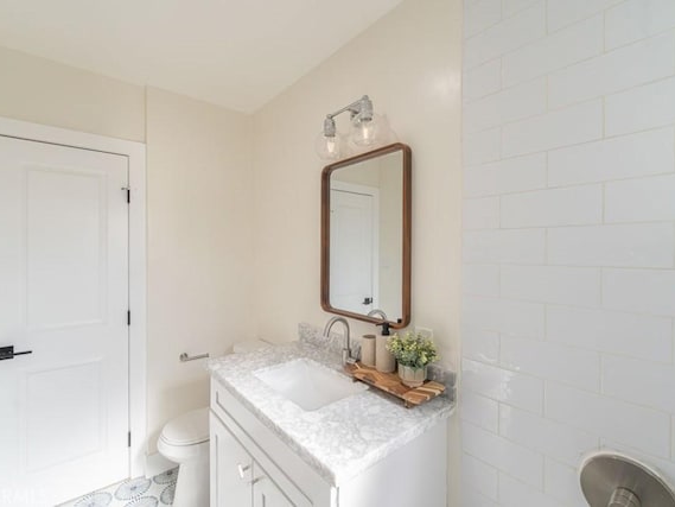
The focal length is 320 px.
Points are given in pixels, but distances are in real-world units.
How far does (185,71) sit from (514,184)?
1.82 meters

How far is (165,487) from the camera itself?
1852mm

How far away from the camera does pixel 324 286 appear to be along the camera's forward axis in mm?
1607

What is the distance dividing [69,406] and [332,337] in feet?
5.01

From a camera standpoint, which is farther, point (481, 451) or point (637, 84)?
point (481, 451)

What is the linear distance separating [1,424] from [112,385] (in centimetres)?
46

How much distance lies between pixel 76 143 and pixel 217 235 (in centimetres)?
91

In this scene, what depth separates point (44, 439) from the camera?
1.65 metres

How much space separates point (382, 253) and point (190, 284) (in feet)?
4.58

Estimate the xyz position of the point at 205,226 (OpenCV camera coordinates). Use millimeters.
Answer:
(-901, -186, 2138)

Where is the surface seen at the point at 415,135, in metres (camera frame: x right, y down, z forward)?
(0.30, -0.45, 1.23)

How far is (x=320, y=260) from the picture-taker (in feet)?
5.41

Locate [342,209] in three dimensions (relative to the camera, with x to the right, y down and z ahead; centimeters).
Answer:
(2, -21, 154)

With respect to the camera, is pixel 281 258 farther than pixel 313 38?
Yes

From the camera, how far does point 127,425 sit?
6.14 ft

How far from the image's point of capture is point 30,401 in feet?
5.28

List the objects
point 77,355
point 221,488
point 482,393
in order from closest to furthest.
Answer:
point 482,393 → point 221,488 → point 77,355

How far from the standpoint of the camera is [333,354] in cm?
154

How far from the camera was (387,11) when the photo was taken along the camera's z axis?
52.6 inches

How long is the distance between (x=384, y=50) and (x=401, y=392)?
1.36 m

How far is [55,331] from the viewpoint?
1.67 metres

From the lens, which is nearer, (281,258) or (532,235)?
(532,235)

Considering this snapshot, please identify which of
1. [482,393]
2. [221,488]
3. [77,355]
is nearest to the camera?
[482,393]
